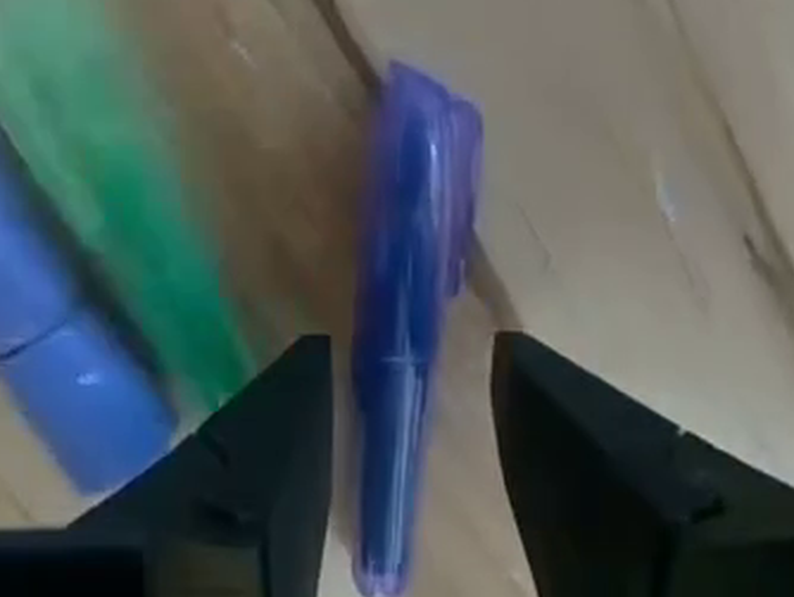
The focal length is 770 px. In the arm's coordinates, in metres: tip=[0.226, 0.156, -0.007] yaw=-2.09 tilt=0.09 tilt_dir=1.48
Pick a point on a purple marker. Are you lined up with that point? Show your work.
Purple marker: pixel (405, 315)
Where the gripper would land: (422, 362)
Error right in the picture ≈ -0.003 m
Error up in the picture ≈ 0.009 m
Picture right, in the arm's axes = (cos(yaw), sin(yaw)) = (cos(-2.09), sin(-2.09)) = (-0.496, -0.868)
Picture up, in the arm's axes = (-sin(yaw), cos(yaw)) = (0.868, -0.496)
Move = error right · picture right + error up · picture up = -0.003 · (-0.496, -0.868) + 0.009 · (0.868, -0.496) = (0.009, -0.002) m
New position = tip + move = (0.226, 0.156) + (0.009, -0.002) = (0.235, 0.154) m
Length of the move = √(0.009² + (-0.002)²) = 0.009 m
Lined up (within 0.02 m)? 0.009 < 0.02, so yes
